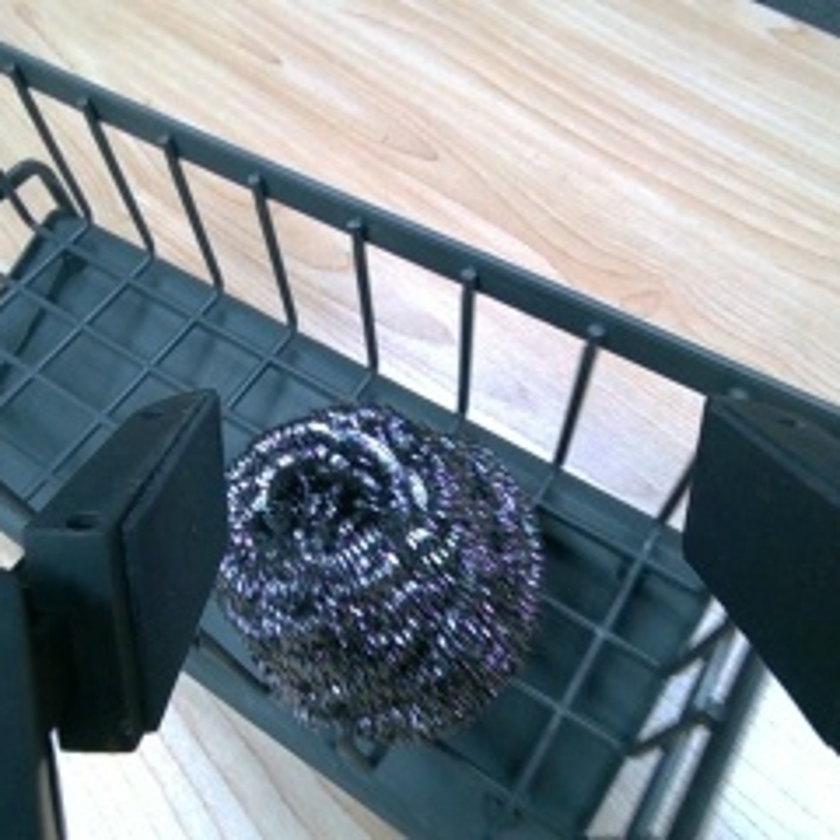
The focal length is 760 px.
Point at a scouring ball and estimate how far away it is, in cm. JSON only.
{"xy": [383, 565], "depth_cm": 11.9}
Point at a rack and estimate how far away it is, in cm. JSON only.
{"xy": [75, 330], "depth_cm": 22.5}
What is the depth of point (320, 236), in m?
0.287
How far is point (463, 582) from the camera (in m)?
0.122
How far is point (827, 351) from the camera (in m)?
0.251
